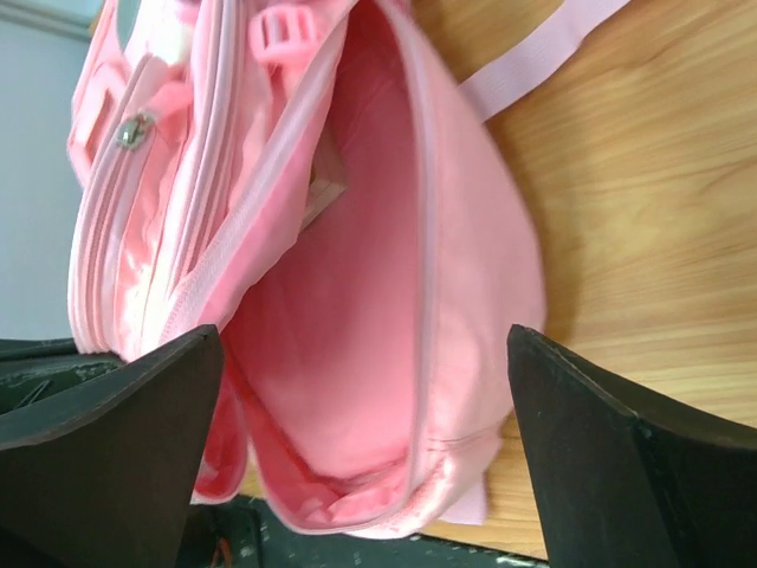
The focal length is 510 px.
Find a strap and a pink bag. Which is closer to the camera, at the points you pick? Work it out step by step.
Strap: at (524, 68), depth ≈ 27.7 cm
Pink bag: at (256, 91), depth ≈ 21.4 cm
Depths: 21.4 < 27.7
Closer to the camera: pink bag
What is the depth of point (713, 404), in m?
0.223
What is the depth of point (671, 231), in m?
0.233
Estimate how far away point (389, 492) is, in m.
0.284
